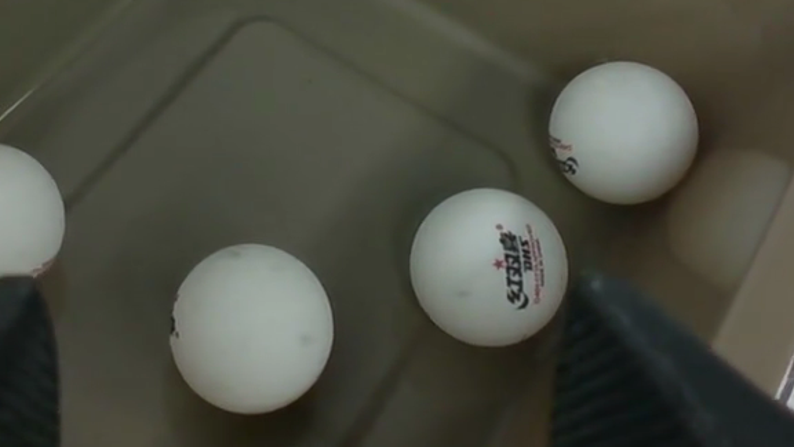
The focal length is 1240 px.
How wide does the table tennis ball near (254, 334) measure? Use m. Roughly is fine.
It measures about 0.04 m.

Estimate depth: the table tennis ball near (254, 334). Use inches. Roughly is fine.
The depth is 11 in.

